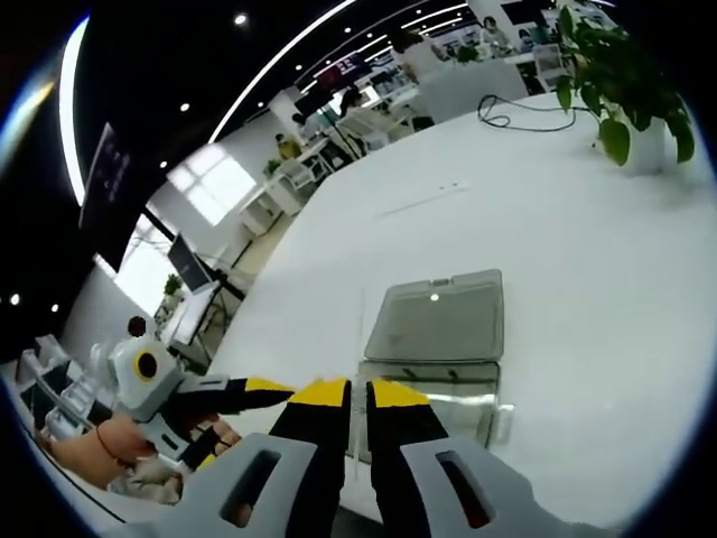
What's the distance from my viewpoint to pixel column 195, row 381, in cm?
~18.6 centimetres
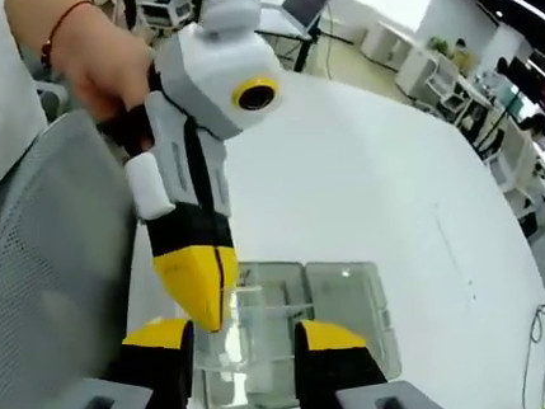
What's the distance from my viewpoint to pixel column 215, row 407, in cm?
~18.6 centimetres
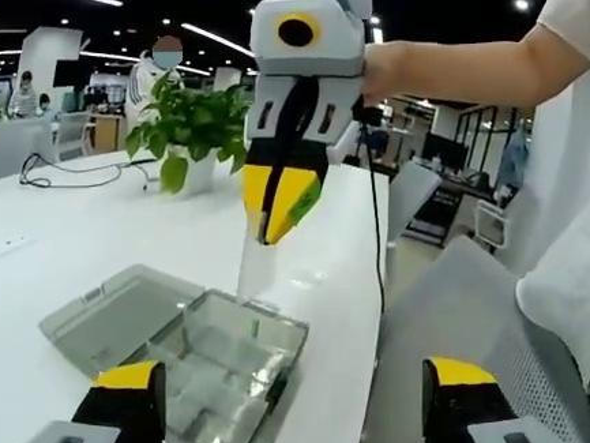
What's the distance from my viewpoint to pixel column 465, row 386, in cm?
~7.4 centimetres
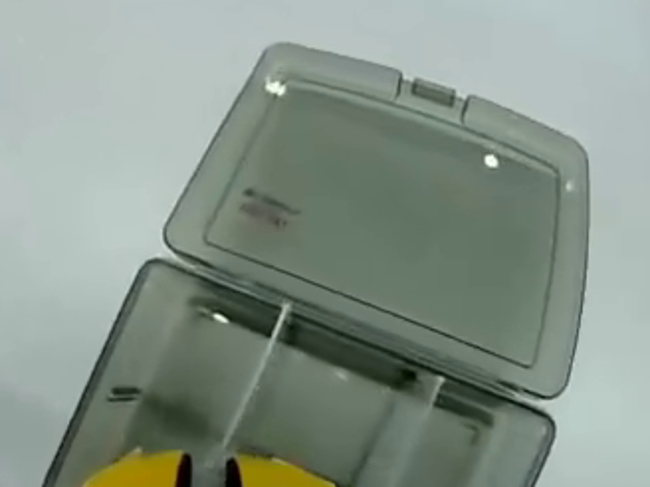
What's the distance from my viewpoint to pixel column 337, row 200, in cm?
~16.8 centimetres
